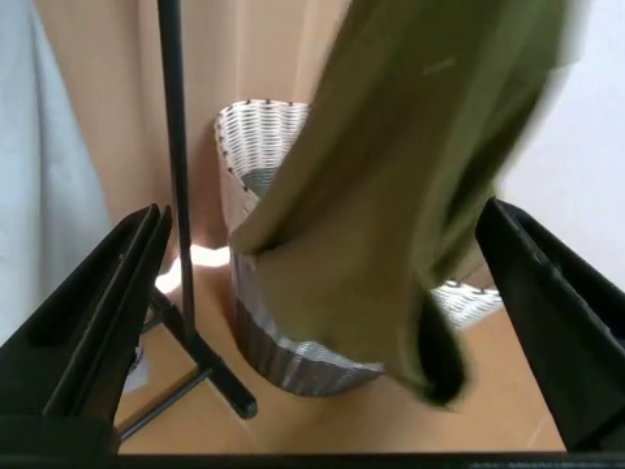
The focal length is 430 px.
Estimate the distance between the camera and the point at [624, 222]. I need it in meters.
About 0.961 meters
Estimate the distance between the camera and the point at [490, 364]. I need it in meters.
About 1.003 meters
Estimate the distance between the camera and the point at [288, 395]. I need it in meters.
About 0.864 meters
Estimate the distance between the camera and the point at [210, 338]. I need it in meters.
About 0.924 meters
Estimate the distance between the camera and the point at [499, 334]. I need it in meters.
About 1.068 meters
